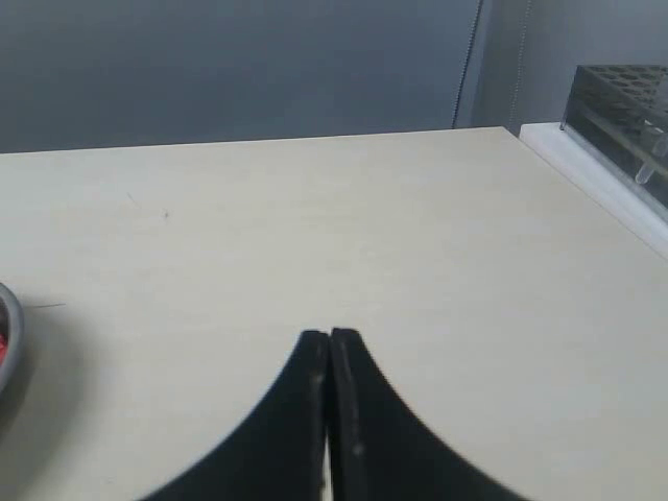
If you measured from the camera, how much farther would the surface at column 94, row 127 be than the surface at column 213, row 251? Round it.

37 cm

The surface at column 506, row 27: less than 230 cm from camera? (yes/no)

Yes

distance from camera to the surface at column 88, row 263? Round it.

45 cm

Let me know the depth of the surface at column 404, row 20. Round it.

88 cm

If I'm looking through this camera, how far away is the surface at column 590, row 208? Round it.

54 cm

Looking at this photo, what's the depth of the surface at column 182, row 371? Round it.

35 cm

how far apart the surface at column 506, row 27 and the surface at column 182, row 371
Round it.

85 cm

